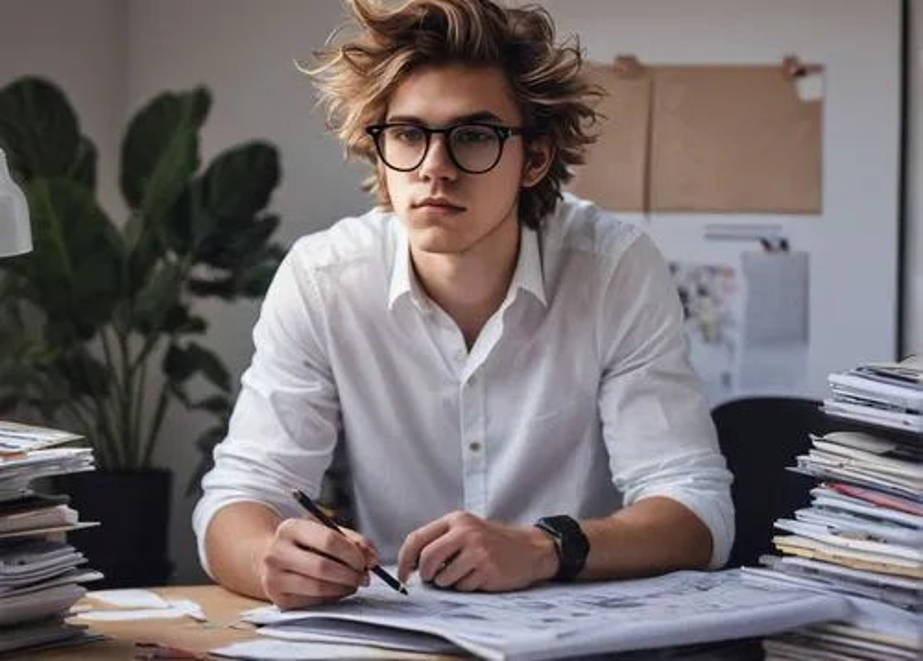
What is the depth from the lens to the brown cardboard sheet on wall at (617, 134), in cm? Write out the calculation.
Opposite edges: (621, 57), (611, 210)
Physical size across the line of sight ≈ 33.2 cm
Apparent size = √((621 - 611)² + (210 - 57)²) = 153 px
Focal length ≈ 1700 px
Depth = focal length × physical size / apparent size = 1700 × 33.2 / 153 = 368.9 cm
